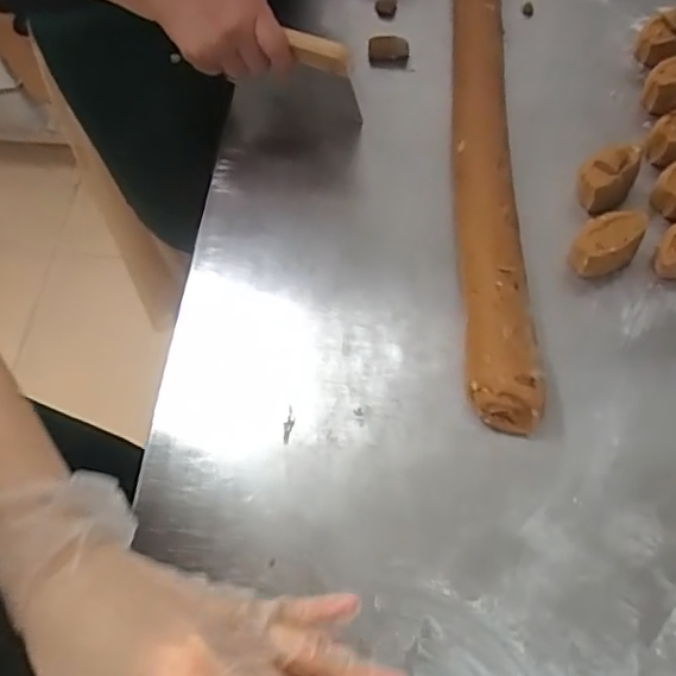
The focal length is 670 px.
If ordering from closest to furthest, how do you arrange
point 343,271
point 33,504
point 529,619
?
point 33,504
point 529,619
point 343,271

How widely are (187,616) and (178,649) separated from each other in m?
0.015

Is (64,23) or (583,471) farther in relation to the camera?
(64,23)

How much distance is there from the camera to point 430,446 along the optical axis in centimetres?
52.2

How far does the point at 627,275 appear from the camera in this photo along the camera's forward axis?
22.19 inches

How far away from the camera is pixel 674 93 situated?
1.921 feet

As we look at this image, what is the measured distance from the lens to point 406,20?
2.264 feet

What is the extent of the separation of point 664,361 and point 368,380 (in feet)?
0.807

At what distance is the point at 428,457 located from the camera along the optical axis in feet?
1.702

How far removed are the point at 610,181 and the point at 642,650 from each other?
36.9 centimetres

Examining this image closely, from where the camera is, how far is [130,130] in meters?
0.770

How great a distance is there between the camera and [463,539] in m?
0.496

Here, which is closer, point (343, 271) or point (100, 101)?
point (343, 271)

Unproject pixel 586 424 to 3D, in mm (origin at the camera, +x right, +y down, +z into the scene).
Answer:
(199, 69, 515)

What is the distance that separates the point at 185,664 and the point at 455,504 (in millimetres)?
265

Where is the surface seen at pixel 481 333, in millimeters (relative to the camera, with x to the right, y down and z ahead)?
(114, -4, 509)

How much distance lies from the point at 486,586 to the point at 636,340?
9.22 inches

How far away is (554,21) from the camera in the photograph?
0.696m

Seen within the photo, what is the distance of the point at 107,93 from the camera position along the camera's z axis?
0.738m

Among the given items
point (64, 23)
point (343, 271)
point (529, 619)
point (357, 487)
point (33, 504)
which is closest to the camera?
point (33, 504)

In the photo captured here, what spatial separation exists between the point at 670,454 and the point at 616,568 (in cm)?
9.8

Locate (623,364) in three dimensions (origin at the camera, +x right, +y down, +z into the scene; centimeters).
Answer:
(23.8, 2.2, 53.1)

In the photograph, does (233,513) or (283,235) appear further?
(283,235)
